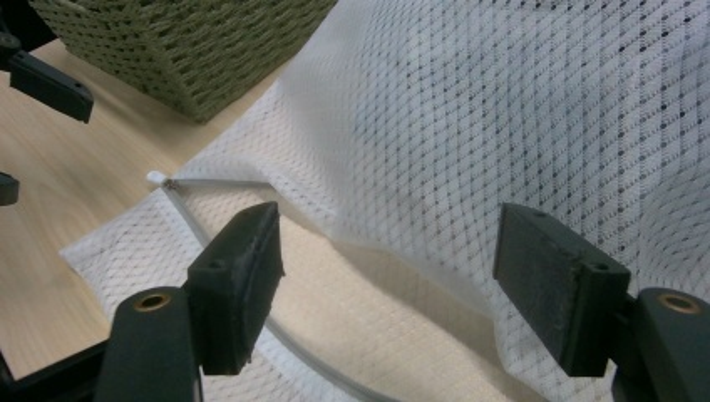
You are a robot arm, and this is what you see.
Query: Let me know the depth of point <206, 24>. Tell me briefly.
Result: That's 272 millimetres.
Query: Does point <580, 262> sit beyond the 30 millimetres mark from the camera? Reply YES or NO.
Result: YES
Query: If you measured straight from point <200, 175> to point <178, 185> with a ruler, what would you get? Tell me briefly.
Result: Estimated: 19 millimetres.
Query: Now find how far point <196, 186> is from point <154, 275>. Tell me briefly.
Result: Estimated: 68 millimetres.
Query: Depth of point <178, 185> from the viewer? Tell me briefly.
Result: Maybe 254 millimetres.
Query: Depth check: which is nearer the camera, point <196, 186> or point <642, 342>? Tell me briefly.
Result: Point <642, 342> is closest.
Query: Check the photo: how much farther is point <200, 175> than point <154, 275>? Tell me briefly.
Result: 35 millimetres more distance.
